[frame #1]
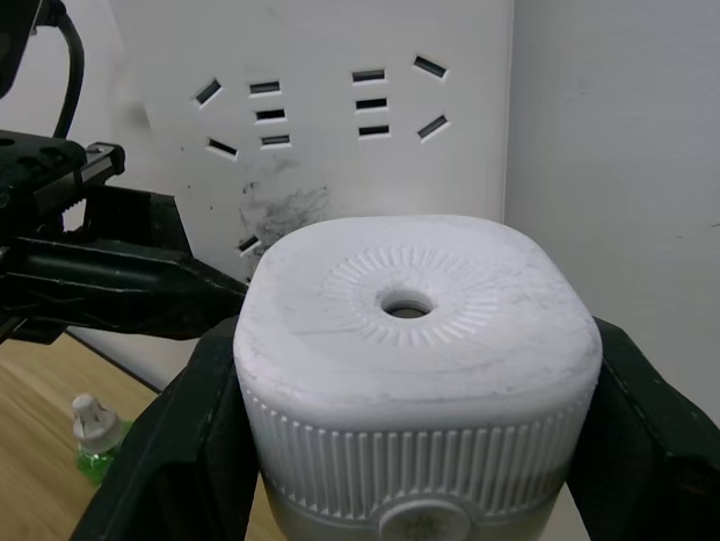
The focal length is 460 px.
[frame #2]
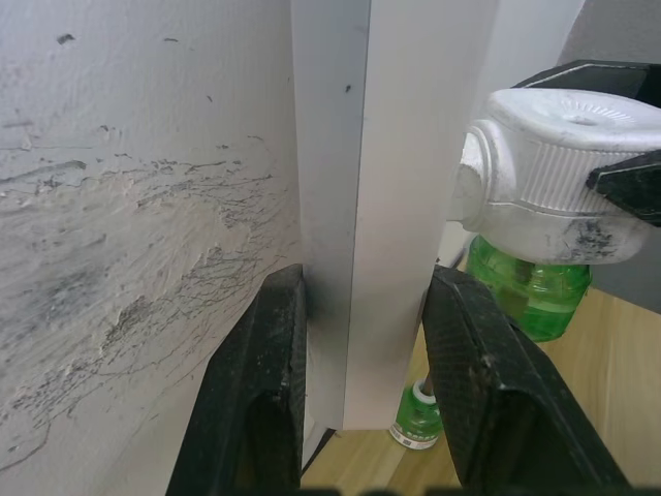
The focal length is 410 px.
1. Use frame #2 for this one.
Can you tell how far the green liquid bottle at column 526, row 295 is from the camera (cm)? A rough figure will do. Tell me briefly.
Looks like 14 centimetres.
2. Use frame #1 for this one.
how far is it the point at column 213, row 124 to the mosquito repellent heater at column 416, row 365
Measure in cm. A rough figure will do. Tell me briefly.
Around 7 centimetres.
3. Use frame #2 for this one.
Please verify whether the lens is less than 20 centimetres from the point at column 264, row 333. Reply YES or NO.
YES.
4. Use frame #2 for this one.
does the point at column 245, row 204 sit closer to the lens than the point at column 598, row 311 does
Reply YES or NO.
YES.
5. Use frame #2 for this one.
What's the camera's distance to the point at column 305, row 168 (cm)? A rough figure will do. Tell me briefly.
Estimated at 7 centimetres.
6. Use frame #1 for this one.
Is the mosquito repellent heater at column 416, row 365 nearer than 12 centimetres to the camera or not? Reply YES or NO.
YES.
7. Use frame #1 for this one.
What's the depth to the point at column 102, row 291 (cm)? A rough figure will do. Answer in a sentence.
It's roughly 11 centimetres from the lens.
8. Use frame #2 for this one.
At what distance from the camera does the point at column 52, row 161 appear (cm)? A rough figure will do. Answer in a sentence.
It's roughly 9 centimetres from the lens.
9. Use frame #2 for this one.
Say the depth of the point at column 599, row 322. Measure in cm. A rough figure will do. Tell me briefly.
47 centimetres, roughly.
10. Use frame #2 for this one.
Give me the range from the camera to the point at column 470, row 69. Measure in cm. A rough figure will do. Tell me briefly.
Somewhere near 6 centimetres.
